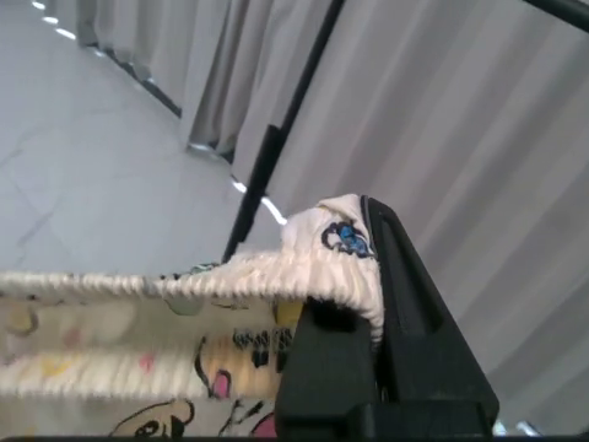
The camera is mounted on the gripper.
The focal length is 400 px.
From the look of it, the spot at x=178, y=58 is 2.06 metres from the camera.
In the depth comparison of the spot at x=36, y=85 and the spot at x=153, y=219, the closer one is the spot at x=153, y=219.
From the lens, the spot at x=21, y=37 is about 2.23 metres away.
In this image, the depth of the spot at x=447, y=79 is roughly 1.24 metres.
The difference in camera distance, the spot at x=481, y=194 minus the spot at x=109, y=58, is -1.19 metres.
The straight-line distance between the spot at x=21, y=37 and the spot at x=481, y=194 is 2.47 metres.
